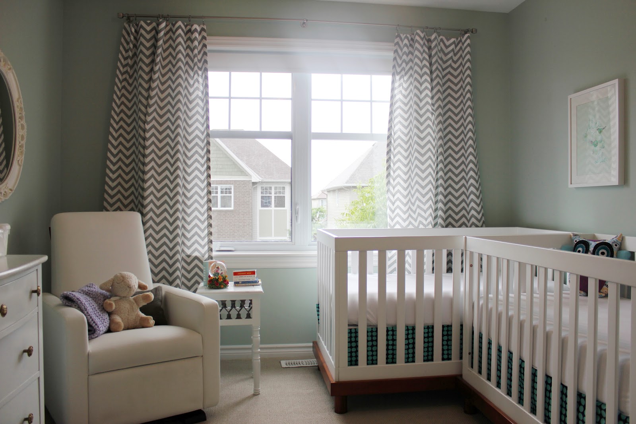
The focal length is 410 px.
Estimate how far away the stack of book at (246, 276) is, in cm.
239.6
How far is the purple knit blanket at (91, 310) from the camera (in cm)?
183.1
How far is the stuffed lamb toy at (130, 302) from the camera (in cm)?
196.9
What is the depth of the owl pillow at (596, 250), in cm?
204.9
